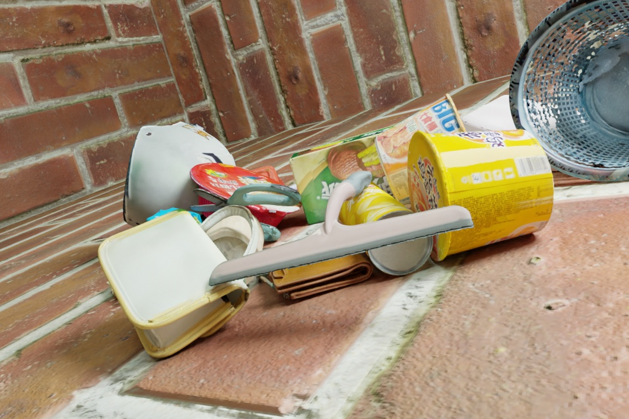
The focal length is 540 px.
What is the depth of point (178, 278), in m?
0.57
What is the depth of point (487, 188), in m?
0.51
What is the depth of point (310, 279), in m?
0.62
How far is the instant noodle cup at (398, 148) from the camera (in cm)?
74.1
